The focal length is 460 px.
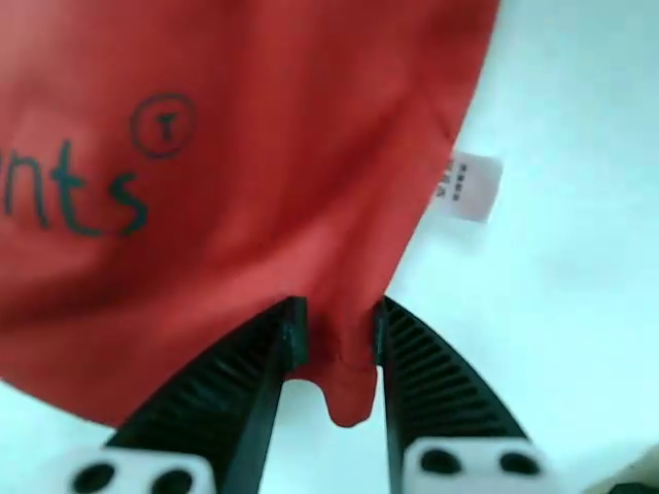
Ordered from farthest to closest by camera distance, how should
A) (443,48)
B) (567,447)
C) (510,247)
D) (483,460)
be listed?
(567,447) → (510,247) → (443,48) → (483,460)

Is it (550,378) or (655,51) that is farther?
(550,378)

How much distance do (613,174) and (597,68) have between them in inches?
1.11

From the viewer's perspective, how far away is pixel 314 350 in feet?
0.456

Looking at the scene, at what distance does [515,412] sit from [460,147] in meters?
0.091

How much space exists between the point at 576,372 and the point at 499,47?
102 millimetres

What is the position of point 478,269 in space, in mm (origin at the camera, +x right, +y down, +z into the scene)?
(44, 7, 138)

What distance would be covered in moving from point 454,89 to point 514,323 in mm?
73

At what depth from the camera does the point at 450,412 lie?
0.088m

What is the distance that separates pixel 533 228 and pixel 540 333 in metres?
0.035

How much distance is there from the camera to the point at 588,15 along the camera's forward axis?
0.368 feet

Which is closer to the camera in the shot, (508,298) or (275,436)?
(508,298)

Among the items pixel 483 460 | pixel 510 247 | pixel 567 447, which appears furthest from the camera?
pixel 567 447

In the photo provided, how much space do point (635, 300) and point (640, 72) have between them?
0.065 metres

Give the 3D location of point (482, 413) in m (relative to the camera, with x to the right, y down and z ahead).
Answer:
(0.028, 0.031, 0.087)

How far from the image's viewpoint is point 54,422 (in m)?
0.171

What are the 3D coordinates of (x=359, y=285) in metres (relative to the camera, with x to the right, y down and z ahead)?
(0.008, 0.011, 0.132)

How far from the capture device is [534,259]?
13.6cm

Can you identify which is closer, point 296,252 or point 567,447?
point 296,252

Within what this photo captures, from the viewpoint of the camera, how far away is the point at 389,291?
14.2cm

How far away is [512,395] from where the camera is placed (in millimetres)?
153

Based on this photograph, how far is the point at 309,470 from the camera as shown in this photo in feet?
0.558

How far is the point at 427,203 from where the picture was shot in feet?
0.418
